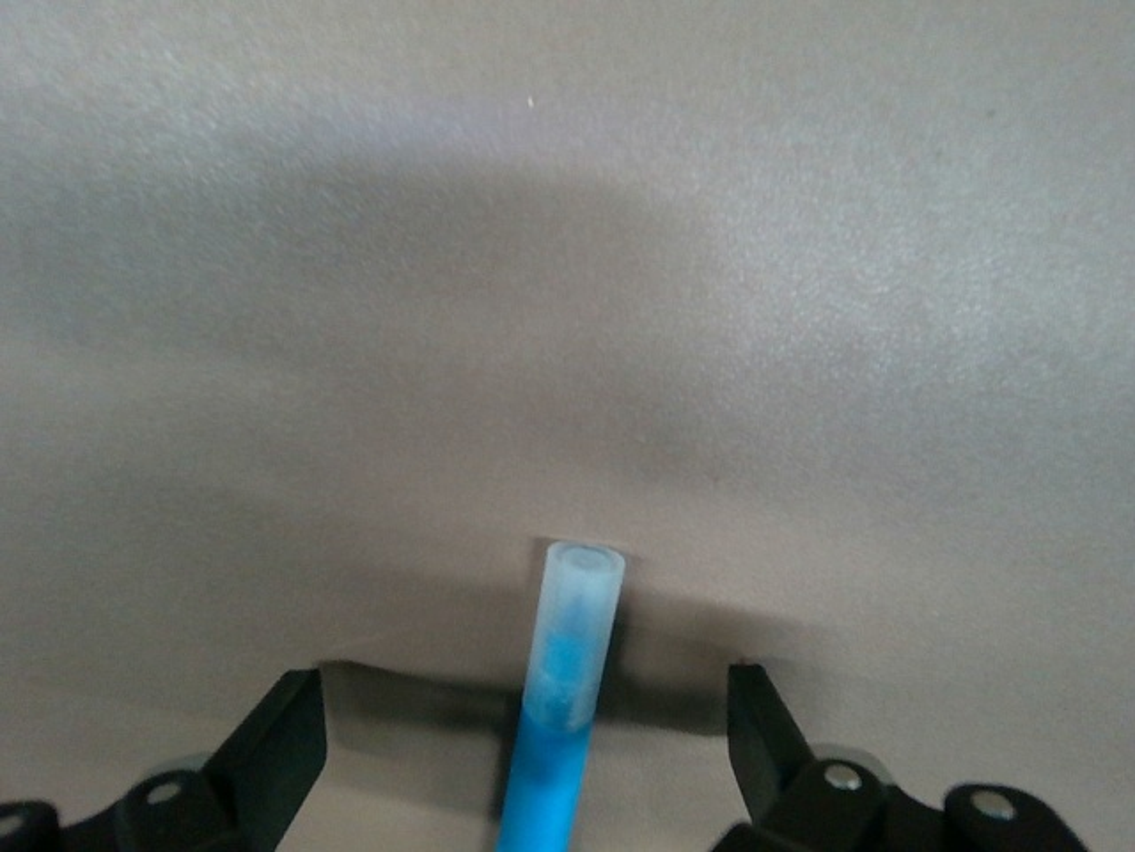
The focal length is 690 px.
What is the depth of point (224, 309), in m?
0.127
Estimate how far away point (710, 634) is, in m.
0.143
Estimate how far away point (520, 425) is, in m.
0.132
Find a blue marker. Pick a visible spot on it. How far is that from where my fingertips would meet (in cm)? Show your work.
Where the fingertips would meet: pixel (526, 679), depth: about 16.4 cm
Blue marker: pixel (580, 584), depth: about 13.5 cm
Ahead = object depth - fingertip depth = 13.5 - 16.4 = -2.9 cm
Right of the fingertips: about 1.3 cm
Down from the fingertips: about -2.9 cm
Total distance = sqrt(ahead^2 + right^2 + down^2) = sqrt((-2.9)^2 + 1.3^2 + (-2.9)^2) = 4.3 cm
